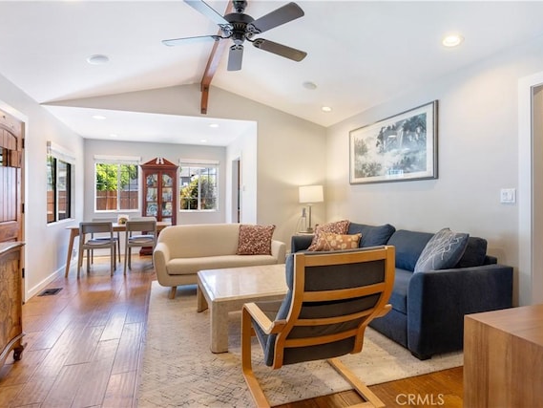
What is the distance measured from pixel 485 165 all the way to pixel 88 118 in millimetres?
5046

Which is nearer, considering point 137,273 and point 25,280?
point 25,280

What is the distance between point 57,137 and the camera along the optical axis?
4.52 meters

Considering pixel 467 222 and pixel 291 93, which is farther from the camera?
pixel 291 93

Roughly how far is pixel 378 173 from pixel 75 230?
4.49m

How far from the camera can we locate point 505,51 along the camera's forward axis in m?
2.58

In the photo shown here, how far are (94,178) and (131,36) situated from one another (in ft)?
14.2

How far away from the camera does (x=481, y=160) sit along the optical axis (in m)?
2.77

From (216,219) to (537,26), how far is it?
20.0 ft

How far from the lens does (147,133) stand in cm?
562

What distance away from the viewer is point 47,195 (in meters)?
4.13

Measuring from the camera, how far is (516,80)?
2.50 m

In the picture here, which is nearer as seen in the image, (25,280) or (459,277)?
(459,277)

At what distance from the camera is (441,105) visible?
10.3 ft

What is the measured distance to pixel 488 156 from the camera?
2.71 meters

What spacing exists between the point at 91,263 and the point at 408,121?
534cm

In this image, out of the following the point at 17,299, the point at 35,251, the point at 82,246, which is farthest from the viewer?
the point at 82,246

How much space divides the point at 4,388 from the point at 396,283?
2749 mm

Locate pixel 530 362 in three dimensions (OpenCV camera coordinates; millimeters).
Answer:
(771, 473, 928)

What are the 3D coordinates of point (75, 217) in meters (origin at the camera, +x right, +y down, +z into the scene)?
(-3.61, 0.25, 5.58)

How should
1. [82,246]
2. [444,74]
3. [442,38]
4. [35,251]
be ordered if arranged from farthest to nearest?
[82,246] → [35,251] → [444,74] → [442,38]

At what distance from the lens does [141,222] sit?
4.82 meters

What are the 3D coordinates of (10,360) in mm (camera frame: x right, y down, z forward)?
(-1809, 1082, 2087)
